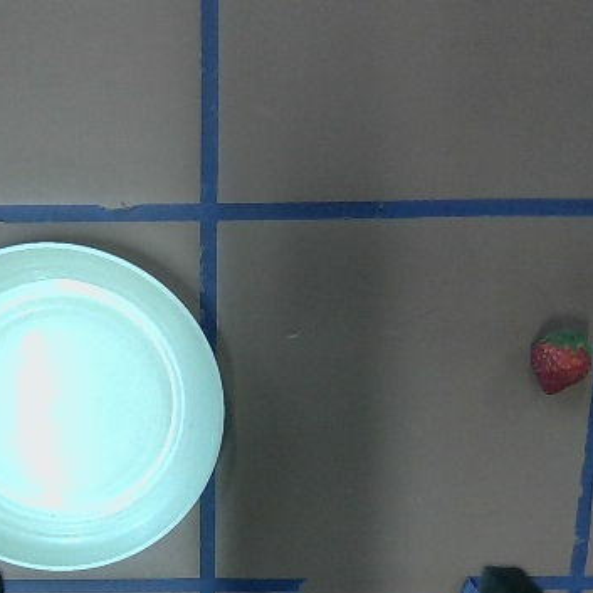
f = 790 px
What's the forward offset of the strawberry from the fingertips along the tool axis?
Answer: 11.7 inches
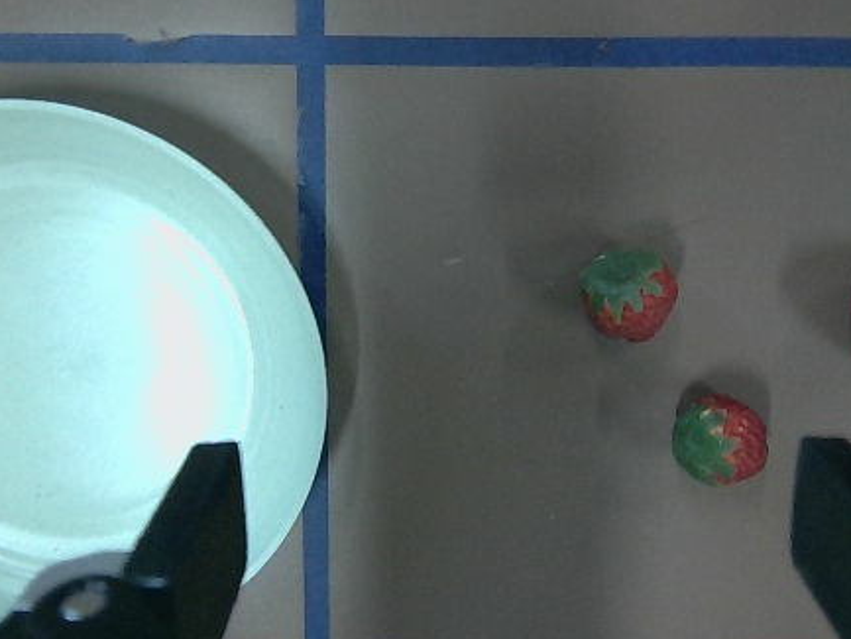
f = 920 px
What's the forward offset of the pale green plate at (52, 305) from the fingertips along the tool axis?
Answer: 6.3 inches
